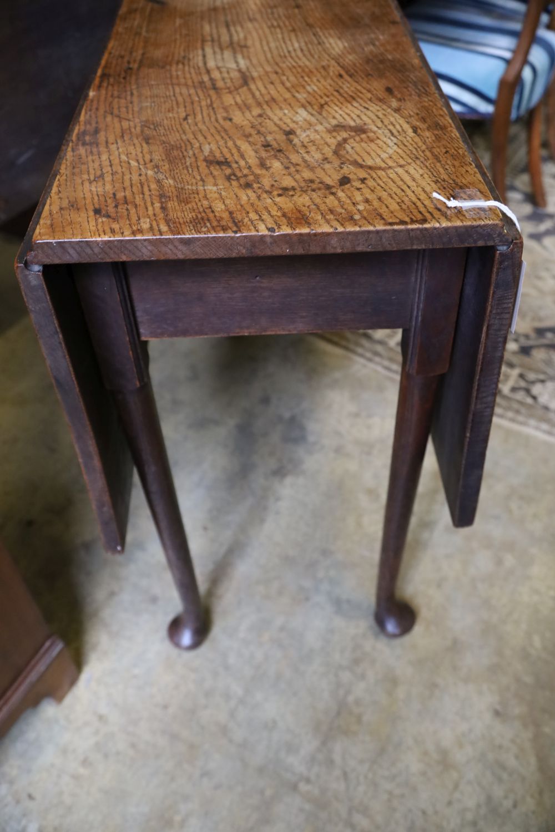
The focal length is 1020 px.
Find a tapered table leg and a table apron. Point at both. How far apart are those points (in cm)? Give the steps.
Tapered table leg: at (140, 429), depth ≈ 105.7 cm
Table apron: at (272, 294), depth ≈ 94.8 cm
Difference in the image plane ≈ 18.8 cm
Depth difference = 105.7 − 94.8 = 10.9 cm
Total distance = √(difference in the image plane² + depth difference²) = √(18.8² + 10.9²) = 21.7 cm
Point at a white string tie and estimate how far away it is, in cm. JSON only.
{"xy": [478, 206], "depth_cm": 85.9}
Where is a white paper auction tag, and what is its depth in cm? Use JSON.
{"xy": [518, 298], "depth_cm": 91.7}
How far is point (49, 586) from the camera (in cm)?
143.6
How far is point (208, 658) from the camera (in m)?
1.335
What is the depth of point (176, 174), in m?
0.926
